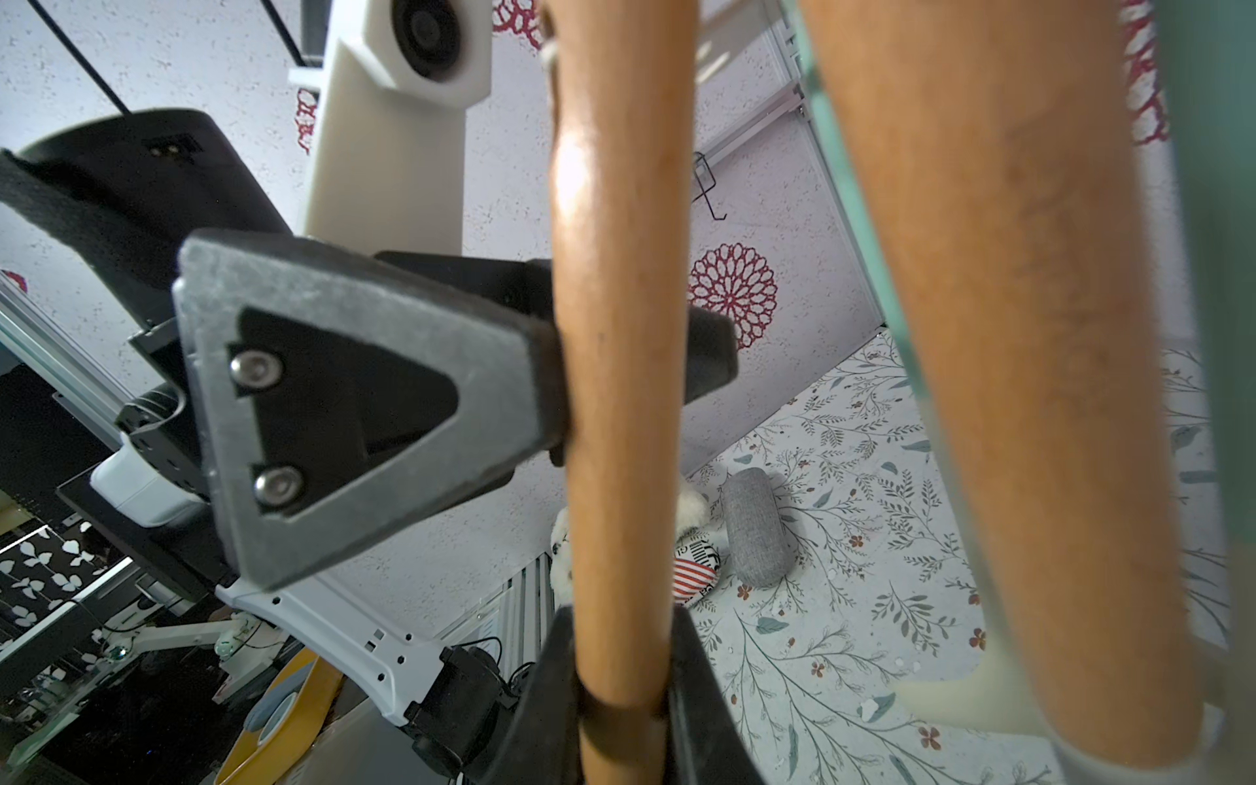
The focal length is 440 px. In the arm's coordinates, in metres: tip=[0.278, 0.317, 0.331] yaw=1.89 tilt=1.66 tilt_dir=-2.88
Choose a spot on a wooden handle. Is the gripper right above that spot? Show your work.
Wooden handle: at (975, 91)
Spot straight below the gripper: (625, 634)
Gap right in the image ≈ 0.081 m
Gap up in the image ≈ -0.018 m (measured in the arm's xy plane; from this camera angle, the point appears above the landing spot)
Image right, in the arm's axes = (cos(yaw), sin(yaw)) = (cos(1.89), sin(1.89)) = (-0.314, 0.949)
Image up, in the arm's axes = (-sin(yaw), cos(yaw)) = (-0.949, -0.314)
Move = gap right × image right + gap up × image up = 0.081 × (-0.314, 0.949) + (-0.018) × (-0.949, -0.314) = (-0.008, 0.083) m
Target = tip + move = (0.278, 0.317) + (-0.008, 0.083) = (0.270, 0.400) m
Length of the move = √((-0.008)² + 0.083²) = 0.083 m
Lined up (within 0.02 m)? 0.083 ≥ 0.02, so no
